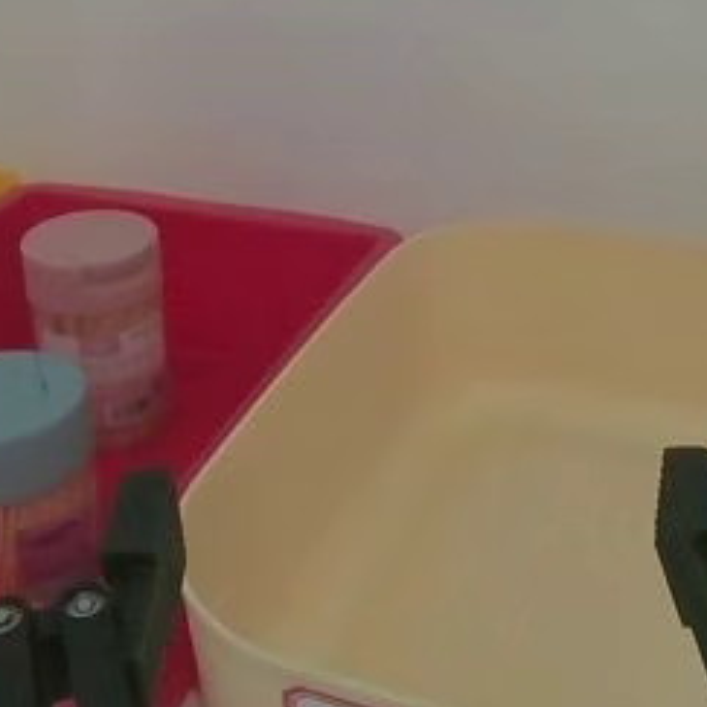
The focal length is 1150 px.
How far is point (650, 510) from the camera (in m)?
0.399
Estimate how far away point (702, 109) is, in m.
0.446
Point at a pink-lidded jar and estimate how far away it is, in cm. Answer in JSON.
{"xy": [94, 263], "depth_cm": 39.5}
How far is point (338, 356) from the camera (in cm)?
37.7
